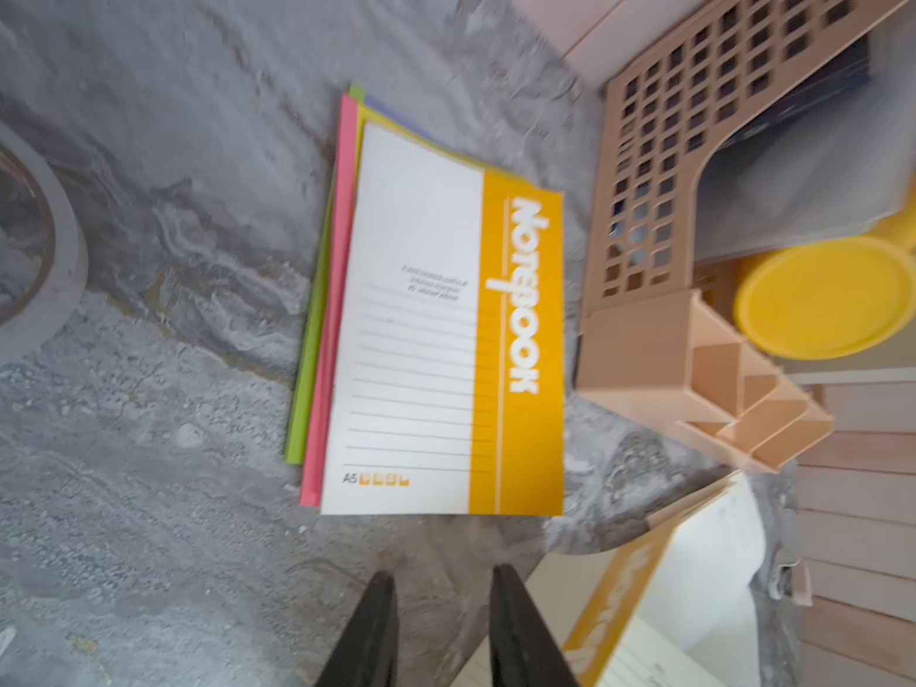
Compute the up-down displacement of the tape roll from the gripper's pointing axis in the gripper's own frame. Tell me briefly. Answer: Roughly 5.3 centimeters up.
fingertips to the closed yellow-banded notebook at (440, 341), forward component along the approach axis only? Tell me briefly. Answer: 14.0 centimeters ahead.
How far left or right should I steer the arm to line up with the tape roll? Tell me briefly. Answer: 14.3 centimeters to the left or so.
